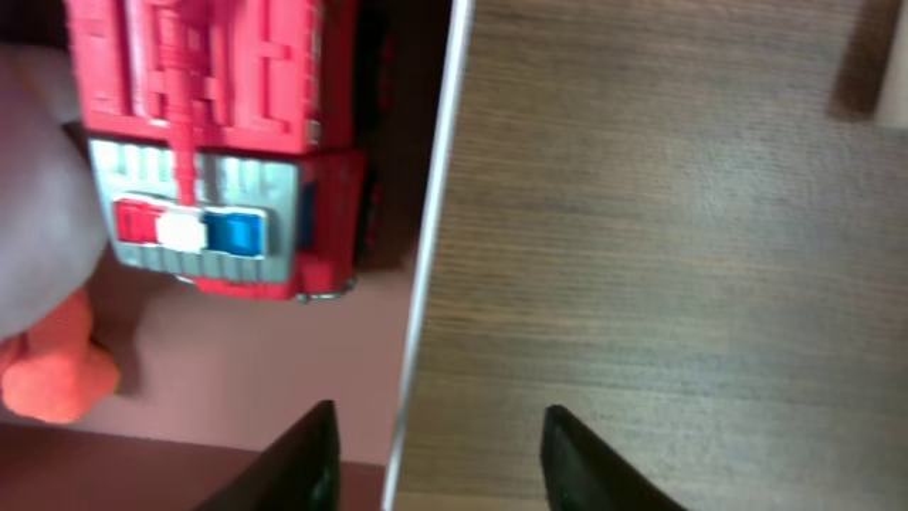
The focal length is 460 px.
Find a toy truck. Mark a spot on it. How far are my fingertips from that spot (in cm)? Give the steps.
Where the fingertips would meet: pixel (448, 423), depth ≈ 9.5 cm
Toy truck: pixel (224, 83), depth ≈ 8.7 cm
Ahead = object depth − fingertip depth = 8.7 − 9.5 = -0.8 cm
Right of the fingertips ≈ -4.3 cm
Down from the fingertips ≈ -6.7 cm
Distance = √(ahead² + right² + down²) = √((-0.8)² + (-4.3)² + (-6.7)²) = 8.0 cm
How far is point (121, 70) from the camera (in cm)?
8.6
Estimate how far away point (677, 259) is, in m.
0.176
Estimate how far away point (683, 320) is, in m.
0.184
